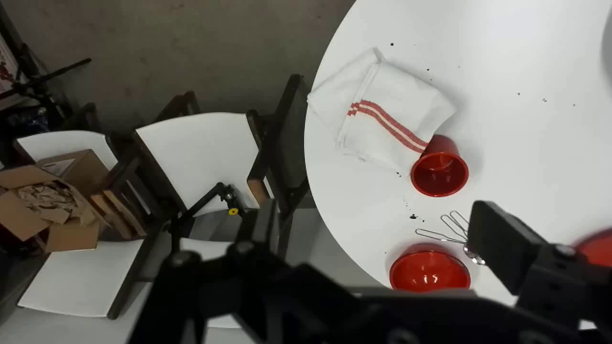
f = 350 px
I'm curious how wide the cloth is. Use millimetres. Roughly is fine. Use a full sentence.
The width across the cloth works out to 210 millimetres.
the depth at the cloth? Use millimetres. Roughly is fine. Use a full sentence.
From the look of it, the cloth is 596 millimetres from the camera.
